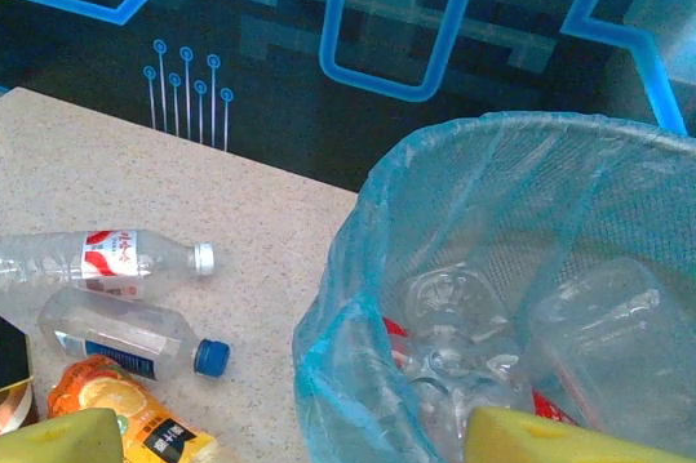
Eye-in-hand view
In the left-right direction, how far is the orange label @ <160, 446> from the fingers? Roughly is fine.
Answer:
Left 89 mm
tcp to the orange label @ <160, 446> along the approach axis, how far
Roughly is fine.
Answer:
Roughly 185 mm
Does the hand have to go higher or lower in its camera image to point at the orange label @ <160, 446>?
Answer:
Down
